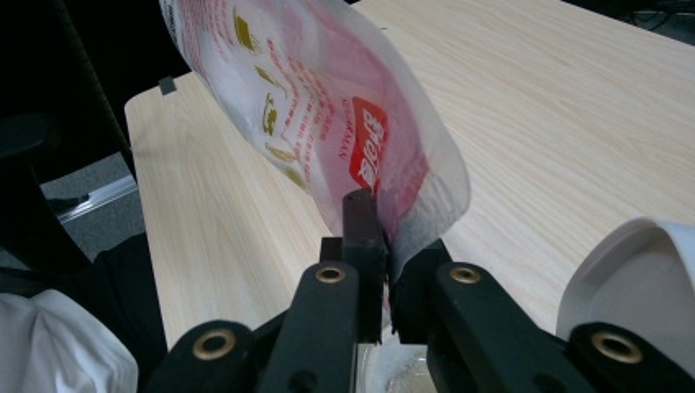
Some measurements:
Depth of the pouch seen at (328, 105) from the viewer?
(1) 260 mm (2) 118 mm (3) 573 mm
(2) 118 mm
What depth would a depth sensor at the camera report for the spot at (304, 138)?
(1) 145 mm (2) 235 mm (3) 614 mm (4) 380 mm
(1) 145 mm
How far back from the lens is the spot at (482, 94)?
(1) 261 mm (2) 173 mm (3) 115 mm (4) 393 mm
(4) 393 mm
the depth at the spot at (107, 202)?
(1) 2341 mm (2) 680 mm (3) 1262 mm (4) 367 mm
(3) 1262 mm
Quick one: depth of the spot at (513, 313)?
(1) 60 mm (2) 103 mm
(1) 60 mm
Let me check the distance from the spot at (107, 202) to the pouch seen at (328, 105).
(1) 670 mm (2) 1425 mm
(2) 1425 mm
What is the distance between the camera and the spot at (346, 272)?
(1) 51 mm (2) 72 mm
(2) 72 mm
